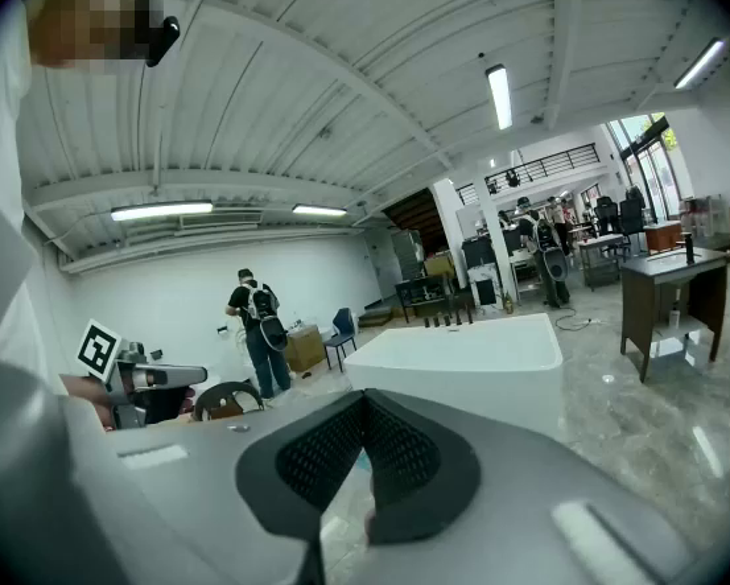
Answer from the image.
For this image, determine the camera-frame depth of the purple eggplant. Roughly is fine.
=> This image doesn't seem to have a purple eggplant in it.
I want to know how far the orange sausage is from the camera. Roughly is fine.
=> I don't see the orange sausage anywhere in the frame.
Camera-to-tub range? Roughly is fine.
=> Maybe 1.1 m.
